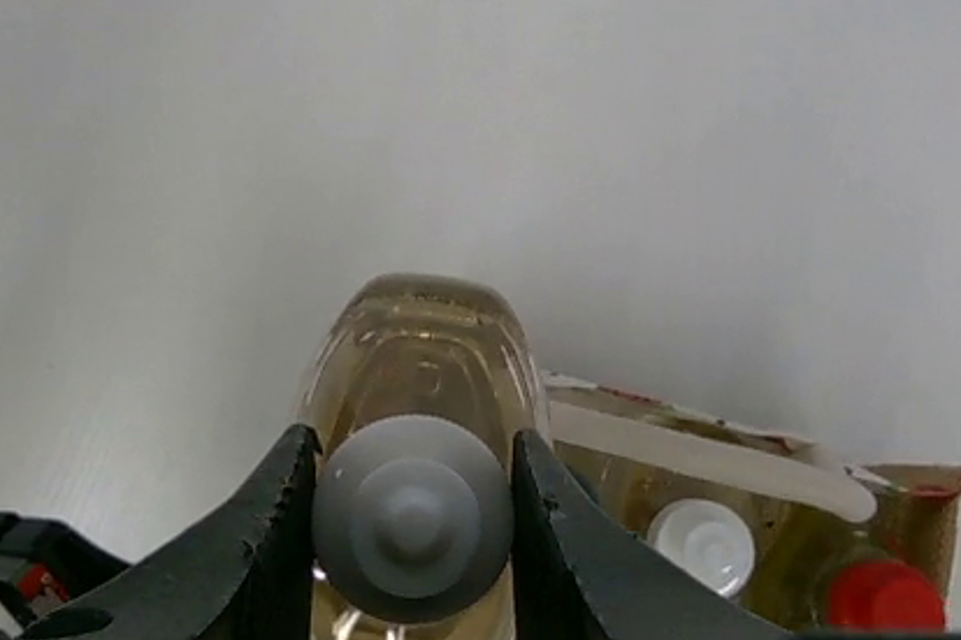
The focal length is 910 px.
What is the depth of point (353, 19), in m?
0.536
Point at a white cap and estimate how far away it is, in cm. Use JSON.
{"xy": [706, 539], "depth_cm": 27.9}
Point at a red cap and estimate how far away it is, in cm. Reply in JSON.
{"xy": [876, 592], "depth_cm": 25.7}
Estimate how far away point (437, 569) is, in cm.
12.2
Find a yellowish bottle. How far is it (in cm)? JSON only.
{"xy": [418, 344], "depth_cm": 16.3}
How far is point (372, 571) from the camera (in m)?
0.123
